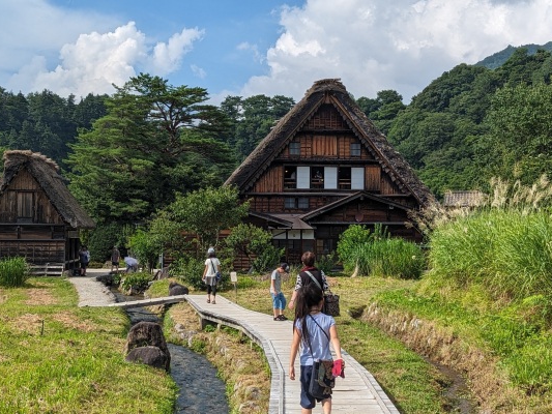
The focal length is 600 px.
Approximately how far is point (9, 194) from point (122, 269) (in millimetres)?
8260

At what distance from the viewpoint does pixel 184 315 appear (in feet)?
58.6

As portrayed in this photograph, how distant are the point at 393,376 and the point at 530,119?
34.0m

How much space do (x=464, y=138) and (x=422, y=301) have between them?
5518cm

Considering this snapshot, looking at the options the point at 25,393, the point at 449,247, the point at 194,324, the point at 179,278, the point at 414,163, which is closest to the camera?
the point at 25,393

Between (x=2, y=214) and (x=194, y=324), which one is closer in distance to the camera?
(x=194, y=324)

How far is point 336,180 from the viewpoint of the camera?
109 feet

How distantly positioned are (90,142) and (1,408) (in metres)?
46.5

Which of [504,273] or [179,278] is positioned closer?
[504,273]

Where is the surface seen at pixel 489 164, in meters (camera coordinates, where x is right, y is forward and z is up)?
(15.14, 42.59, 3.05)

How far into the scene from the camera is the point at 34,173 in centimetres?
3139

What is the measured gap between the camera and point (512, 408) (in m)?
7.94

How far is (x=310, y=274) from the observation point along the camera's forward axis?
8.28 m

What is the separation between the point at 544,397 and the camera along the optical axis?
309 inches

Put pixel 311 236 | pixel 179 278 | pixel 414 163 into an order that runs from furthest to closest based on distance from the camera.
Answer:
pixel 414 163 > pixel 311 236 > pixel 179 278

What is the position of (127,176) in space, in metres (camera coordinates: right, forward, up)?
(-10.50, 42.02, 2.17)

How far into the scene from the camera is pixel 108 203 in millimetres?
41491

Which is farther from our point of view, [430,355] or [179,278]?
[179,278]

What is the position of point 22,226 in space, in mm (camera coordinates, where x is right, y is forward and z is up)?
(-13690, 31857, -1033)

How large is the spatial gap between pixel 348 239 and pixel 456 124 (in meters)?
45.2

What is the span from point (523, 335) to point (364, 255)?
14.8 meters

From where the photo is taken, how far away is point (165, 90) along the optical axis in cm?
4521

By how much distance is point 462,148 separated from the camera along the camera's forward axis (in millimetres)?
64541
